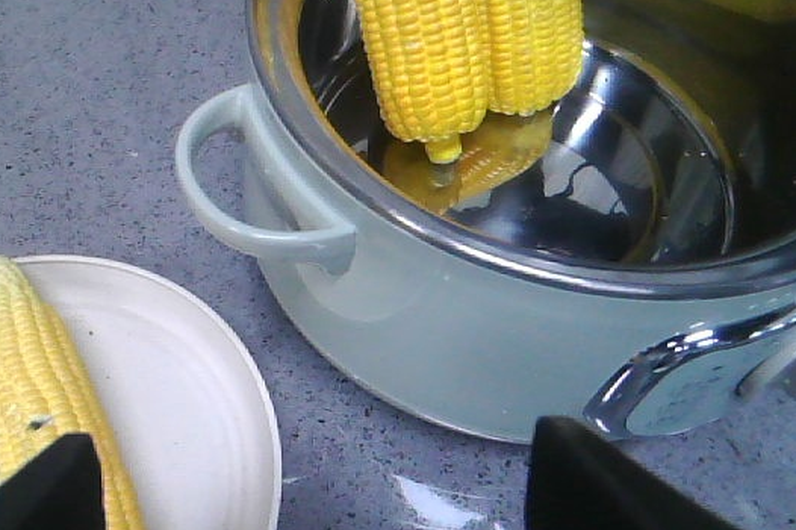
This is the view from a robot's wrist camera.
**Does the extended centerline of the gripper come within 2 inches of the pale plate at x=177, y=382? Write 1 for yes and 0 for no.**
0

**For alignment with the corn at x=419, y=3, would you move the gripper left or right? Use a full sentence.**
Relative to the gripper, the corn at x=419, y=3 is on the right.

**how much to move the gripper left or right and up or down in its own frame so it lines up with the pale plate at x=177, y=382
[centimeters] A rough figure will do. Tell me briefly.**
Move 6 centimeters to the left and 9 centimeters down.

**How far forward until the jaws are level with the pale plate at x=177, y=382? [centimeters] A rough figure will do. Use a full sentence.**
The along-axis distance from the fingertips to the pale plate at x=177, y=382 works out to 19 centimeters.

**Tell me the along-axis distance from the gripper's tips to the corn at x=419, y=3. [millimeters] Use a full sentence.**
Counting only the direction the gripper points, the corn at x=419, y=3 is ahead of the jaw tips by 209 millimeters.

